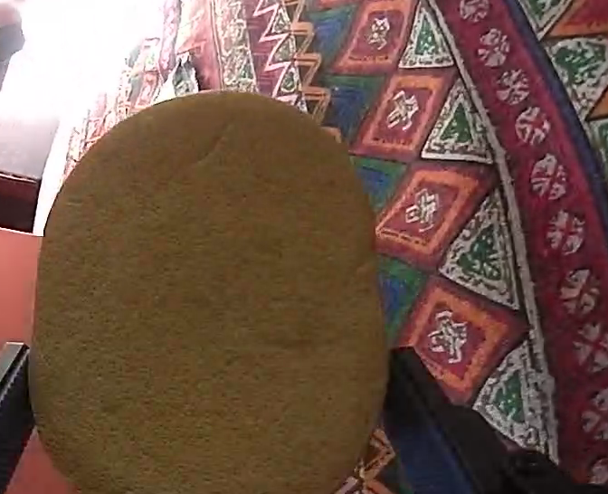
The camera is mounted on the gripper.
If you measured from the camera, would pixel 379,126 or pixel 459,255 be closer? Use a full sentence.
Of pixel 379,126 and pixel 459,255, the lower depth value goes to pixel 459,255.
how far away is pixel 156,461 from the camera in this shot
Use a full sentence.
Pixel 156,461 appears at a camera distance of 91 millimetres.
From the viewpoint of this shot, is pixel 136,236 under 40 millimetres away?
No.
Which has the larger depth value, pixel 606,392 or pixel 500,367? Use a full sentence.
Between pixel 606,392 and pixel 500,367, the one lying at greater depth is pixel 500,367.
What's the z-distance of pixel 163,373 from the camera? Use a full sentence.
The estimated depth of pixel 163,373 from the camera is 95 millimetres.
